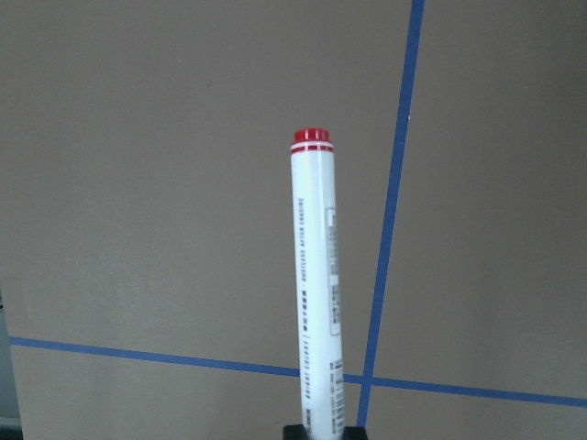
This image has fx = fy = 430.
Prompt: What's the camera depth reading for the spot at pixel x=87, y=370?
[a] 47.3 cm
[b] 21.6 cm
Response: [a]

Prompt: Along the viewing direction, how far away is the spot at pixel x=547, y=166?
[a] 53.5 cm
[b] 37.0 cm
[c] 77.3 cm
[d] 111.7 cm
Response: [b]

Prompt: Can you tell how far the spot at pixel x=364, y=238 is from the camera?
[a] 21.9 cm
[b] 40.3 cm
Response: [b]

Prompt: Depth-wise, the spot at pixel x=91, y=305 or the spot at pixel x=475, y=174: which comes first?
[a] the spot at pixel x=475, y=174
[b] the spot at pixel x=91, y=305
Response: [a]

Prompt: Give the 3D distance separating the spot at pixel x=547, y=166 and the spot at pixel x=364, y=238.
[a] 10.8 cm
[b] 17.0 cm
Response: [b]

